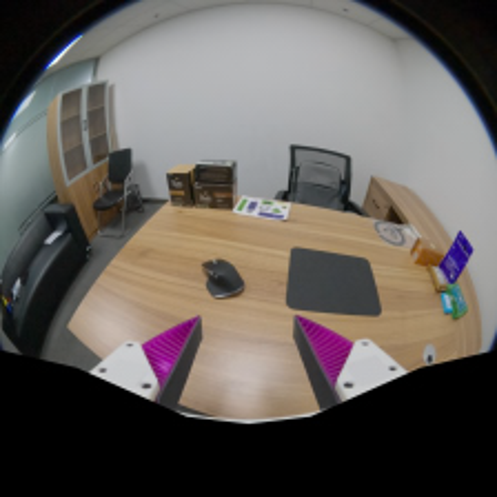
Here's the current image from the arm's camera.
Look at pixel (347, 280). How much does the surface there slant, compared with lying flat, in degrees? about 0°
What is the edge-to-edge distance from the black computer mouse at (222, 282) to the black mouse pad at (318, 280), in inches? about 4 inches
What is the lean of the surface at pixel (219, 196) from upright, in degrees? about 0°
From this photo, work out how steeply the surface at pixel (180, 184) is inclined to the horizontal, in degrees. about 89°
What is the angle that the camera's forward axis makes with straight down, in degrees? about 48°
